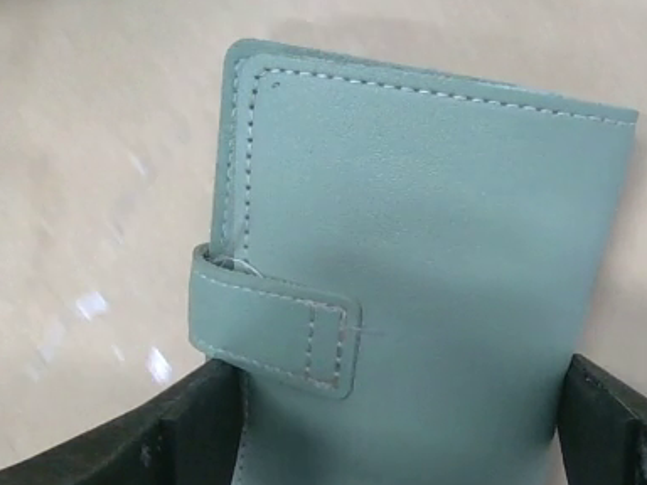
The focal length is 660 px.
**Question:** What's the range from the camera to the surface at (155, 352)? Tell me briefly.
**Answer:** Estimated at 16.4 centimetres.

**Question:** How much larger is the depth of the surface at (95, 376) than that of the surface at (570, 420)? Tell me briefly.
**Answer:** My estimate is 3.8 centimetres.

**Question:** What distance is the surface at (560, 416) from the camera at? Tell me briefly.
**Answer:** Looks like 14.0 centimetres.

**Question:** between the surface at (21, 352) and the surface at (634, 233) which is further from camera
Tell me briefly.
**Answer:** The surface at (21, 352) is more distant.

**Question:** What distance separates the surface at (324, 447) from the surface at (155, 352)? Tell me briefly.
**Answer:** I get 5.2 centimetres.

**Question:** Find the depth of the surface at (324, 447). Tell me briefly.
**Answer:** I'd estimate 13.5 centimetres.

**Question:** How far is the surface at (634, 233) located from the surface at (560, 416)? Tell me briefly.
**Answer:** Roughly 4.4 centimetres.

